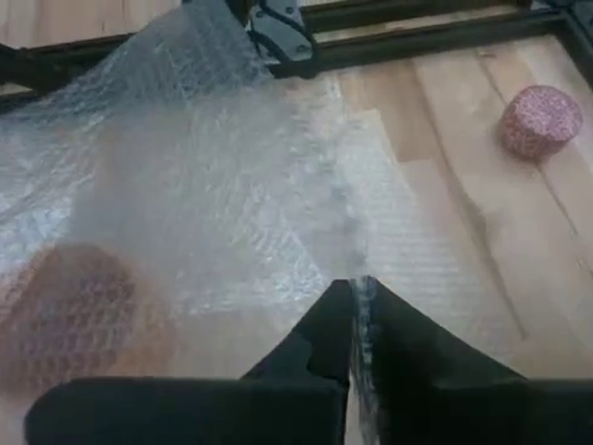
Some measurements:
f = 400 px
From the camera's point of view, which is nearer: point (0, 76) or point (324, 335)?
Point (324, 335)
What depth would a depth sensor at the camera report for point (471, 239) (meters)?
0.338 m
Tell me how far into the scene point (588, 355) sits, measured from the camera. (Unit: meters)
0.297 m
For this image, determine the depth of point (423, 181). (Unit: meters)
0.362 m
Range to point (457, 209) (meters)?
0.350 m
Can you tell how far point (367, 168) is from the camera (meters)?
0.369 m
